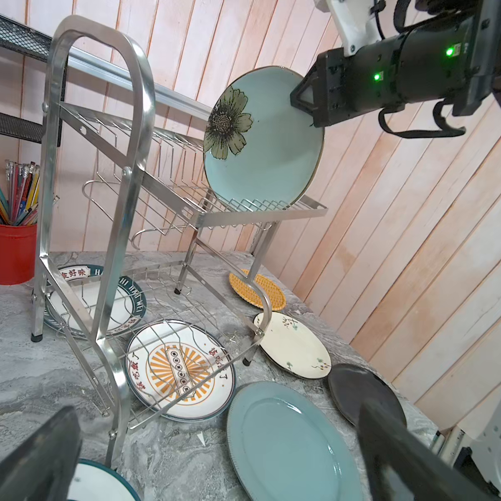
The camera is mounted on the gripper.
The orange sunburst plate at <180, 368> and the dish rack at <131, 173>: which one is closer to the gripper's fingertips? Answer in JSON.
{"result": "dish rack"}
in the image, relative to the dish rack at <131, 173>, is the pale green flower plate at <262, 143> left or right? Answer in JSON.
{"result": "right"}
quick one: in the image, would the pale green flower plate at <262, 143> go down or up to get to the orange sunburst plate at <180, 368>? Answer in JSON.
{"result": "down"}
